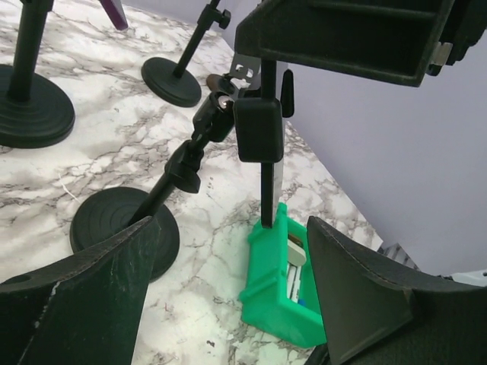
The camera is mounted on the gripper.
Estimate how far the phone located at (117,14) sits to the left or right of the gripper tips. Answer in cm. The lateral move that lines the hand up with the phone located at (117,14) is 9.0 cm to the left.
Estimate how far the black metal stand located at (36,109) sits to the left or right of the gripper tips. Answer in cm. The lateral move that lines the hand up with the black metal stand located at (36,109) is 22.3 cm to the left.
Distance from the jaw tips to the phone located at (117,14) along the approach axis (cm)? Along where the gripper points, the separation between its tips and the phone located at (117,14) is 16.2 cm.
